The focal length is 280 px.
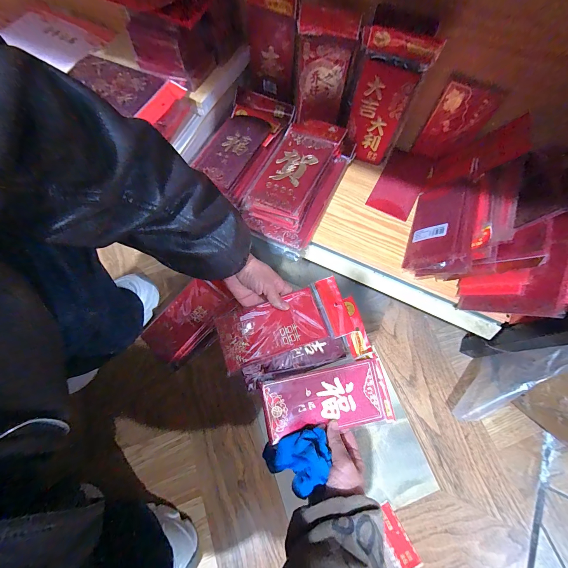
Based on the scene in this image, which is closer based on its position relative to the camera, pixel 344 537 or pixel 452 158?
pixel 344 537

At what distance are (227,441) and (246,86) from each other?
2.289 ft

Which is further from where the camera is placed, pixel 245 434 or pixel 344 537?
pixel 245 434

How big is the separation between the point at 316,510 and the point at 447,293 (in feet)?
1.266

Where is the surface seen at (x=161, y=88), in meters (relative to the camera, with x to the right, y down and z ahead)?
(-0.202, -0.323, 0.457)

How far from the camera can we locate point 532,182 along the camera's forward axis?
0.430 meters

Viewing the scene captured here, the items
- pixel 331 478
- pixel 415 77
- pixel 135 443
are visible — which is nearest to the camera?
pixel 331 478

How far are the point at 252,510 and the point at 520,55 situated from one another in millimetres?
818

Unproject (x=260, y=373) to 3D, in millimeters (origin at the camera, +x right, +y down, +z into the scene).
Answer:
(-38, 141, 436)

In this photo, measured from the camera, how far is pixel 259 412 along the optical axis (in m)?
0.521

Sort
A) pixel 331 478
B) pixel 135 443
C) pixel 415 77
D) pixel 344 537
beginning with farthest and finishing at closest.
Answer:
pixel 135 443 > pixel 415 77 > pixel 331 478 > pixel 344 537

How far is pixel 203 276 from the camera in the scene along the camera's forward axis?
1.293 feet

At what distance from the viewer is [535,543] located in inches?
18.15

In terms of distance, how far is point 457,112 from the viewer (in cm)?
48.0

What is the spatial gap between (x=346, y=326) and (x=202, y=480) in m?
0.374

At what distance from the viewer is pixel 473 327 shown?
48.3 cm

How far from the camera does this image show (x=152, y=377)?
1.791 ft

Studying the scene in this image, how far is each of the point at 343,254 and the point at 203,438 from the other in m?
0.430

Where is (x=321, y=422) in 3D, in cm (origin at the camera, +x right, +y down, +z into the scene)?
(5.3, 19.6, 39.0)

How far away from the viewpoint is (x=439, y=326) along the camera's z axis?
0.585m

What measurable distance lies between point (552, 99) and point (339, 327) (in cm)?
46.9

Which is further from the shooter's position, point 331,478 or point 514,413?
point 514,413

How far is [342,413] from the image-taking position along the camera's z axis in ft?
1.298
